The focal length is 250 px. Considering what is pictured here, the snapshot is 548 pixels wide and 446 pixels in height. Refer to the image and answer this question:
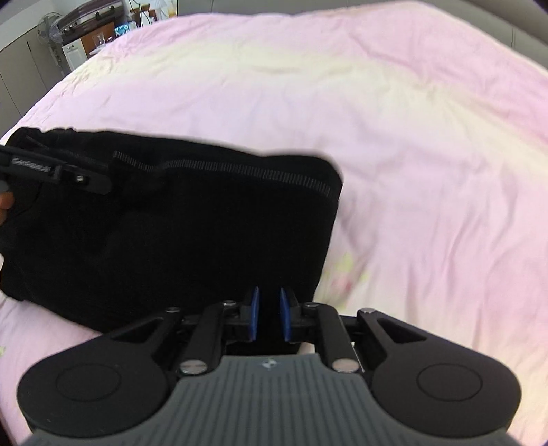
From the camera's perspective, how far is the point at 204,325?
0.078 meters

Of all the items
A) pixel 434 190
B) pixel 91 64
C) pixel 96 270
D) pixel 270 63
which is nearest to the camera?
pixel 96 270

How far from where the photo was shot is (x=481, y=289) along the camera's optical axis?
0.184m

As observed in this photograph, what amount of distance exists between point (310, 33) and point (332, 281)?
64.0 centimetres

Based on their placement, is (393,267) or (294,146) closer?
(393,267)

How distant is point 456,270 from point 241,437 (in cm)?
24.3

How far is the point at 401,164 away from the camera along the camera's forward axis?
271mm

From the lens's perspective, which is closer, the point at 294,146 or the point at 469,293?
the point at 469,293

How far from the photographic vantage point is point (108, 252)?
0.183m

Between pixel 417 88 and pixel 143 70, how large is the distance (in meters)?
0.623

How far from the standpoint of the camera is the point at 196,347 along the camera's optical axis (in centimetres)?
6.5

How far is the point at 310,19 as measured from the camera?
1.958ft

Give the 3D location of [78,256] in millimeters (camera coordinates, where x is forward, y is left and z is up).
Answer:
(180, 174, -28)

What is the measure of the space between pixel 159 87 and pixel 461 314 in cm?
58.9

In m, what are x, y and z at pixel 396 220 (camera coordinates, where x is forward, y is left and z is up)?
(0.232, -0.119, 0.003)

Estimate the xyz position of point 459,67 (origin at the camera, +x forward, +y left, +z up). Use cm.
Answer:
(38.8, -41.8, 35.3)

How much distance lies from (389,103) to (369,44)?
27.2 centimetres

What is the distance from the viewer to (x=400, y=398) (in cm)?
4.3

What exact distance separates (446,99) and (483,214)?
0.261 metres

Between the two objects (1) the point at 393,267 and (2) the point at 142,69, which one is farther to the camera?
(2) the point at 142,69

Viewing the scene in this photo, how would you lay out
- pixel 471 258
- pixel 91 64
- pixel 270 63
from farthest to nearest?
pixel 91 64 > pixel 270 63 > pixel 471 258

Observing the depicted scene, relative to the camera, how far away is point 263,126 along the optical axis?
318 mm

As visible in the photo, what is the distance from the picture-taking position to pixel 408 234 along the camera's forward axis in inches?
8.79
